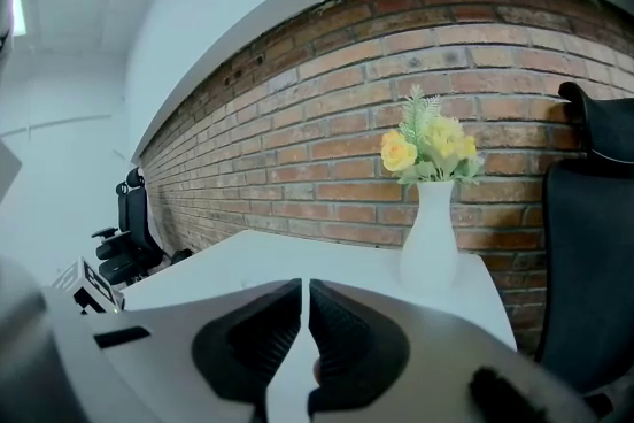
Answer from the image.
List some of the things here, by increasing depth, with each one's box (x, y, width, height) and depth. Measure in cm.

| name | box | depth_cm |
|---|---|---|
| yellow flower bouquet | [381, 85, 101, 99] | 20.0 |
| white vase | [400, 182, 58, 113] | 24.2 |

